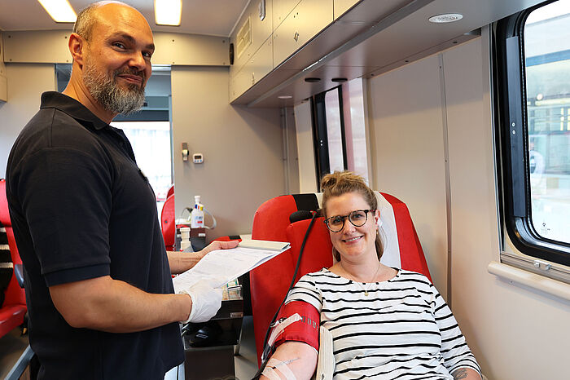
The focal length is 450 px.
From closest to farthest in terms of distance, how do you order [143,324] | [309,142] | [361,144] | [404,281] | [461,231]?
1. [143,324]
2. [404,281]
3. [461,231]
4. [361,144]
5. [309,142]

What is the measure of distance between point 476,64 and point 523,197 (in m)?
0.68

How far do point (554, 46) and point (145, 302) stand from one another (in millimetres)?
1807

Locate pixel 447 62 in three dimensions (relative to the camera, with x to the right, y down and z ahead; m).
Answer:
(0.86, -0.68, 2.40)

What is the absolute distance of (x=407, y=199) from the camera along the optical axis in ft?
9.41

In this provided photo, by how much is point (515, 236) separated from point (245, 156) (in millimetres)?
3056

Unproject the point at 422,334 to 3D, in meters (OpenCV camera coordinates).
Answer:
(0.57, 0.60, 1.88)

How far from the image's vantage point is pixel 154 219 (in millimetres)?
1203

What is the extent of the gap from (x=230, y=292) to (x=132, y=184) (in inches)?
61.6

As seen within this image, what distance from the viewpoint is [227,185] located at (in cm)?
465

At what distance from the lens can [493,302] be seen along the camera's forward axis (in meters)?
2.22

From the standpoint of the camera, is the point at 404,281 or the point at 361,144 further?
the point at 361,144

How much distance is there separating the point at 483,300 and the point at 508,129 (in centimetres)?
87

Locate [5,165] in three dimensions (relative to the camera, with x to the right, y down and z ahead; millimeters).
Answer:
(-2639, -234, 4262)

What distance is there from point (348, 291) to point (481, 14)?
1270 mm

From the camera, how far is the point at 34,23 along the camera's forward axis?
401 cm

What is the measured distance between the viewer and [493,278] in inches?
87.1

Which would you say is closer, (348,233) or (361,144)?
(348,233)

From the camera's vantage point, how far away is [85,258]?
0.95 metres

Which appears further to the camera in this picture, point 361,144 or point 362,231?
point 361,144

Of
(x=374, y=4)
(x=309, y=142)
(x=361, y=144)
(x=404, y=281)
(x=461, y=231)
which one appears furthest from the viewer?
(x=309, y=142)

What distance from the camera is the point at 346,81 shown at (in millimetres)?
3258

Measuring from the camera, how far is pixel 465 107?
231 centimetres
